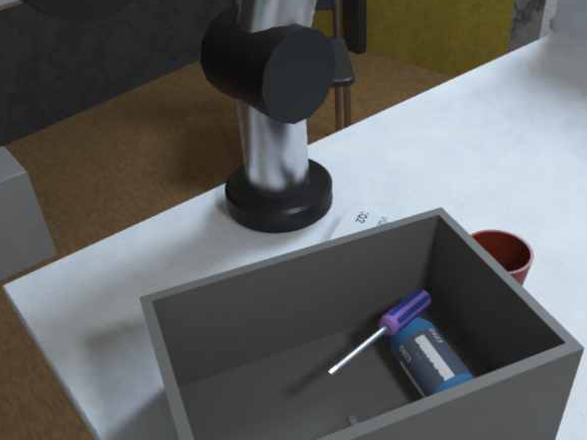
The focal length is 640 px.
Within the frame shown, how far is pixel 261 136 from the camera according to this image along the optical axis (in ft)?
2.46

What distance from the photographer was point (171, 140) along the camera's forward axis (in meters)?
2.91

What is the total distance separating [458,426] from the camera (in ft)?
1.54

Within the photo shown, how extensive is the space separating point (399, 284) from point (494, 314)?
113 mm

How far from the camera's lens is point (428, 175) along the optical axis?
0.89 meters

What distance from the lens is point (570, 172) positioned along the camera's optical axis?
2.859 feet

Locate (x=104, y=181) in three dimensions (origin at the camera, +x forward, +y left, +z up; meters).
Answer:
(2.668, 0.790, 0.162)

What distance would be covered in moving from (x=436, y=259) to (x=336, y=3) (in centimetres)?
202.5

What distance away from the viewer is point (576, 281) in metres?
0.70

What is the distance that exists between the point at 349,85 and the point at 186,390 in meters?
1.80

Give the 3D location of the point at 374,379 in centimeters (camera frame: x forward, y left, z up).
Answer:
(60.7, -7.8, -15.3)

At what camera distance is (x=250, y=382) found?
61.4 cm

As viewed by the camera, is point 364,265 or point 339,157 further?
point 339,157

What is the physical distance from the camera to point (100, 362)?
651mm

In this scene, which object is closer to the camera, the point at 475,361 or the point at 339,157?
the point at 475,361

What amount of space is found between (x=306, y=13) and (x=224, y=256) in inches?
11.70

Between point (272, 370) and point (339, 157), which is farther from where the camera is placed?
point (339, 157)

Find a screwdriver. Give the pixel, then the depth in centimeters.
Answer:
(390,323), 58.1 centimeters
